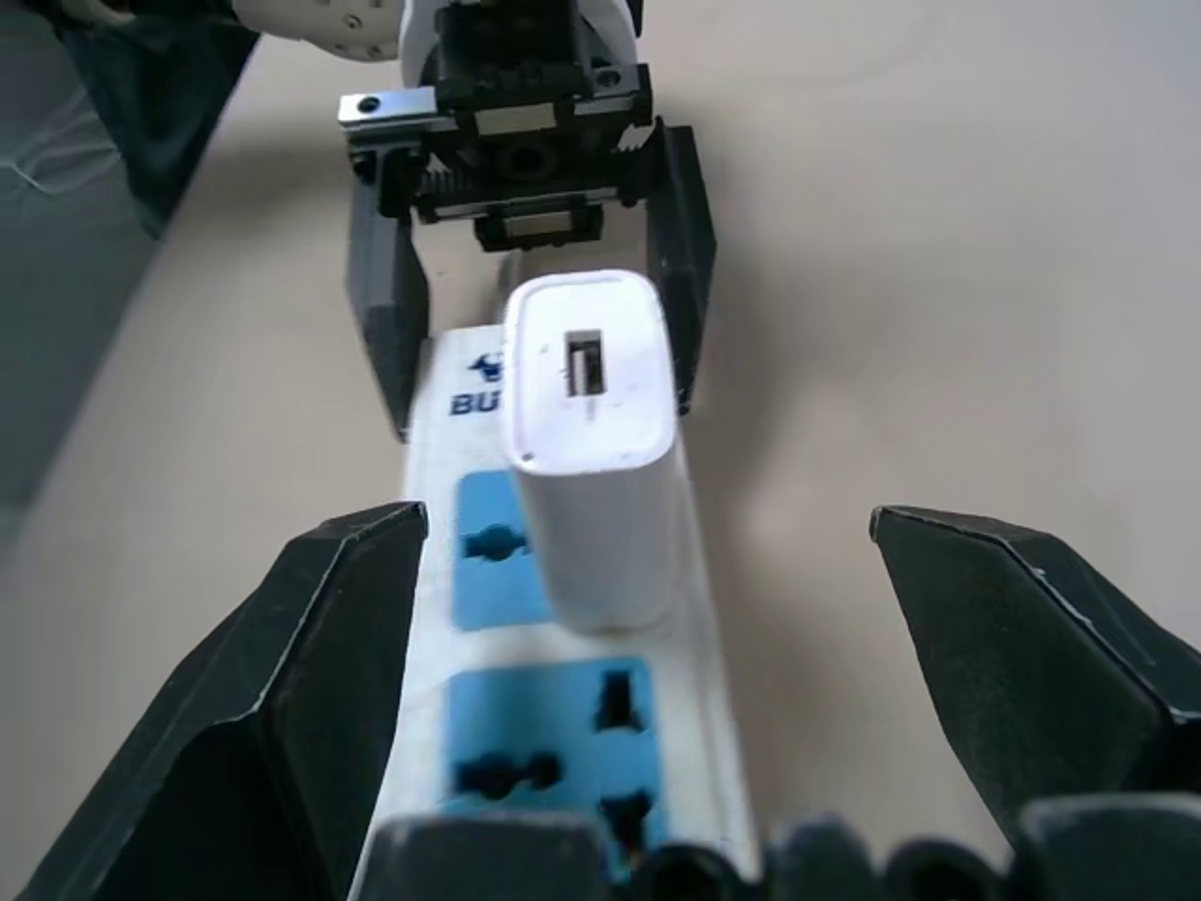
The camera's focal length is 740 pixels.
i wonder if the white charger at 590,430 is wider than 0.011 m Yes.
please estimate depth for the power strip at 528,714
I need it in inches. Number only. 4.5
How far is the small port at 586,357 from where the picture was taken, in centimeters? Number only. 11.0
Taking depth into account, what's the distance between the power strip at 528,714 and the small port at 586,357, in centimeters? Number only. 5.5
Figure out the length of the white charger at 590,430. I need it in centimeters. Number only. 5.8
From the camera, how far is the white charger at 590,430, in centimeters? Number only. 10.0
